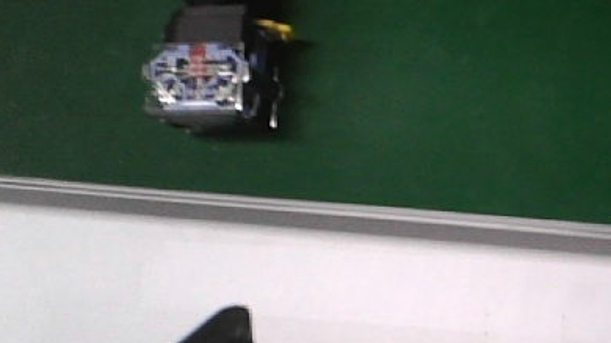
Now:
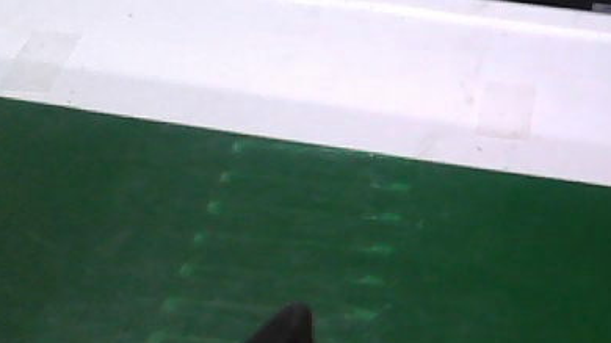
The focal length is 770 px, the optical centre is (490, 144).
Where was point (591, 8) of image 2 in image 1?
out of view
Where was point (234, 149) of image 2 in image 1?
out of view
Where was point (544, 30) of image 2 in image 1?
out of view
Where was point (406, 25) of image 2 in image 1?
out of view
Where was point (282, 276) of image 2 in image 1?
out of view
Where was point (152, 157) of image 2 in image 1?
out of view
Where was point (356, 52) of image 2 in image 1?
out of view
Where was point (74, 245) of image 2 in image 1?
out of view
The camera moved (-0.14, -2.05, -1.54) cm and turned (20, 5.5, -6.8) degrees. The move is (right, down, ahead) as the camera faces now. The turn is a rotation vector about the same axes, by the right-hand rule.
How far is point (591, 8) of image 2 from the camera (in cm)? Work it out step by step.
Same point in image 1: out of view, so can't triangulate
Depth by eye: about 49.9 cm
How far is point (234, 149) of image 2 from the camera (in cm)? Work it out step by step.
Same point in image 1: out of view, so can't triangulate
Depth by eye: about 33.6 cm
